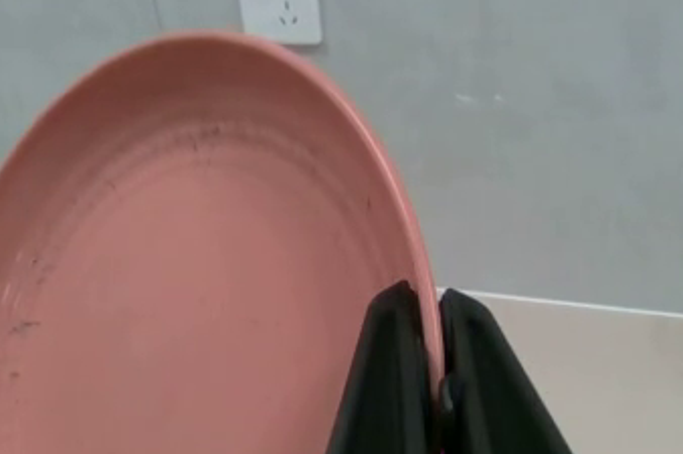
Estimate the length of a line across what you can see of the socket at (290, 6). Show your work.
Physical span ≈ 7.4 cm
Edges: (239, 6), (320, 6)
Span in pixels = 320 - 239 = 81 px
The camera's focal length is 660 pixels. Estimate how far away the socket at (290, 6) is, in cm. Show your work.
Depth = focal length * physical span / span in pixels = 660 * 7.4 / 81 = 60.3 cm
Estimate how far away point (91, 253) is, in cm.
18.8
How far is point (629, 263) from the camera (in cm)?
66.7
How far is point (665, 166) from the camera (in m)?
0.598
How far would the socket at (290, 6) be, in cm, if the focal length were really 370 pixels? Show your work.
Depth = focal length * physical span / span in pixels = 370 * 7.4 / 81 = 33.8 cm
